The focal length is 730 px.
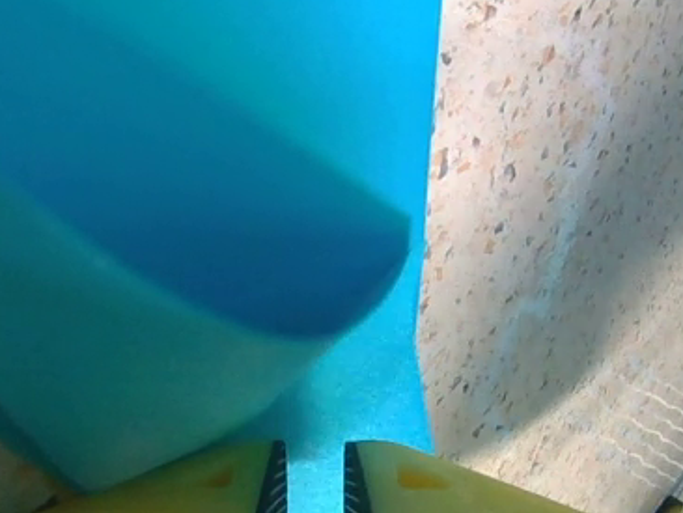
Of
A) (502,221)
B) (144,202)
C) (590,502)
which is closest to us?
(144,202)

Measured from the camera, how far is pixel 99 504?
2.83 inches

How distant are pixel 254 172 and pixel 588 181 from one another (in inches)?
3.86

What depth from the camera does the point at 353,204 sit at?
8.6cm

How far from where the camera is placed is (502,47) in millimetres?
102

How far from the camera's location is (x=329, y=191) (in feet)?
0.268

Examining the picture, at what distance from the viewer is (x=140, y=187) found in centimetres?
6.2

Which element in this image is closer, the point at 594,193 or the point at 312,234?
the point at 312,234

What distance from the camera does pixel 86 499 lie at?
0.240 feet

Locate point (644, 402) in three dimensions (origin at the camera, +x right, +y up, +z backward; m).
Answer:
(0.122, -0.058, -0.302)

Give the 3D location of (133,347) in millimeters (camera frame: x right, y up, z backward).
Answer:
(-20, -9, -69)

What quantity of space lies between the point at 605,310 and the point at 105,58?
173mm

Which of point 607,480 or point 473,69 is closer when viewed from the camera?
point 473,69

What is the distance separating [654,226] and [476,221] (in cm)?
10.7

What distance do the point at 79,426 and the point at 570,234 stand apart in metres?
0.114

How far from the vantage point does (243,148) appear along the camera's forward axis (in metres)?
0.069

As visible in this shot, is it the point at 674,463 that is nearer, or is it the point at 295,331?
the point at 295,331

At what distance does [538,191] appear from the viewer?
0.132 metres

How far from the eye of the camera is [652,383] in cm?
29.6

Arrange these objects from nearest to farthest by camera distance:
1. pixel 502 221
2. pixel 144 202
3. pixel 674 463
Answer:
pixel 144 202, pixel 502 221, pixel 674 463

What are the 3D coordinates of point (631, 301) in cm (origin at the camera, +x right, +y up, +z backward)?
(8.4, -1.3, -21.7)

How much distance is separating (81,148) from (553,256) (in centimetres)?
11.5

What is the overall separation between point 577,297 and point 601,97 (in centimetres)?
5.6
